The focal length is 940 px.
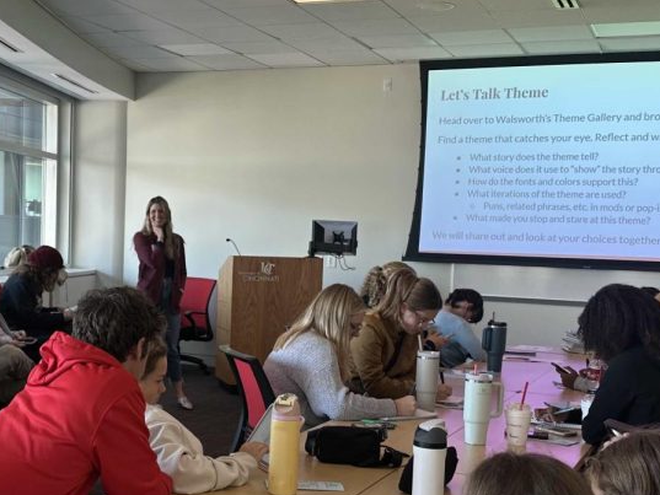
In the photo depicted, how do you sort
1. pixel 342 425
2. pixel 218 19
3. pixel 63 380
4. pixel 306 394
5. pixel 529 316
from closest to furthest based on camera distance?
1. pixel 63 380
2. pixel 342 425
3. pixel 306 394
4. pixel 218 19
5. pixel 529 316

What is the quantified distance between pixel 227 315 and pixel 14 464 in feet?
19.9

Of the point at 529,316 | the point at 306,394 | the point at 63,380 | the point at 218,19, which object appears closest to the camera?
the point at 63,380

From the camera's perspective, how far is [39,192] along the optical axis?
30.3 ft

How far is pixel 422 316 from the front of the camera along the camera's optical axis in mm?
4269

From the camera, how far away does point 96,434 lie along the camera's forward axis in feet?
7.03

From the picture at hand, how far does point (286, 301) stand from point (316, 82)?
2272 millimetres

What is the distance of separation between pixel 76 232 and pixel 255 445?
23.7ft

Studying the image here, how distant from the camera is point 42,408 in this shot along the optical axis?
2197 mm

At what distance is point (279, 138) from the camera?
30.7 ft

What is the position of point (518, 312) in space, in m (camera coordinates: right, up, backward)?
(1.67, -0.60, -8.67)

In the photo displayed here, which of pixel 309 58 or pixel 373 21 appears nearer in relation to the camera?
pixel 373 21

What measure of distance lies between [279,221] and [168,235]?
5.94 ft

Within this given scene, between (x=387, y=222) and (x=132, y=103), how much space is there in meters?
2.96

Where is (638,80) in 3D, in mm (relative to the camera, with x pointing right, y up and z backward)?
(2537, 1371, -8272)

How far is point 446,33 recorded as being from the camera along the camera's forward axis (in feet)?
25.3

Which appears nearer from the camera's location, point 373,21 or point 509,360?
point 509,360

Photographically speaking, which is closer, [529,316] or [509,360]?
[509,360]

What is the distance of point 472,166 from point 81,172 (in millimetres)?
3942

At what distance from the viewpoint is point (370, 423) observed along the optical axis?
11.6 feet

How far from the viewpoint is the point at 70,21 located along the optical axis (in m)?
7.57

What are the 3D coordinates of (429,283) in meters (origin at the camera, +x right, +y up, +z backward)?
(0.44, -0.16, -4.30)

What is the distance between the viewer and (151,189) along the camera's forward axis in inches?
383
